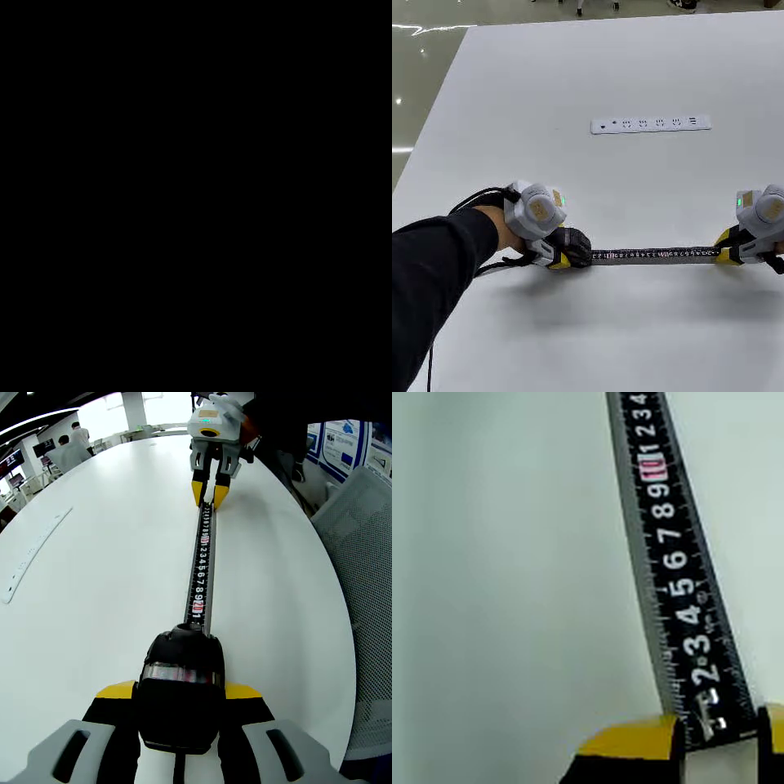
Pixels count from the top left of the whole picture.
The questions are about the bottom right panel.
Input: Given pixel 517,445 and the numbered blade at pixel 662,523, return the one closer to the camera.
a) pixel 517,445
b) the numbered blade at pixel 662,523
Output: b) the numbered blade at pixel 662,523
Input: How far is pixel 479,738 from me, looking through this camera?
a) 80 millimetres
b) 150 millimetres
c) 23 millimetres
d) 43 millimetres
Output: b) 150 millimetres
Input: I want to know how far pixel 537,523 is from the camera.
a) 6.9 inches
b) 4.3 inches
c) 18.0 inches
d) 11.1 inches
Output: a) 6.9 inches
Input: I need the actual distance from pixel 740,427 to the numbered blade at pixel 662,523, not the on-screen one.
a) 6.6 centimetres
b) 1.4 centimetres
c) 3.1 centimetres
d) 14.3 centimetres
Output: a) 6.6 centimetres
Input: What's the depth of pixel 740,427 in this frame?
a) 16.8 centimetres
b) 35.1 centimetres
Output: a) 16.8 centimetres
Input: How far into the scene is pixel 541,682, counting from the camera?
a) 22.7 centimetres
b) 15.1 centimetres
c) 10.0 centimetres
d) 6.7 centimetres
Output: b) 15.1 centimetres
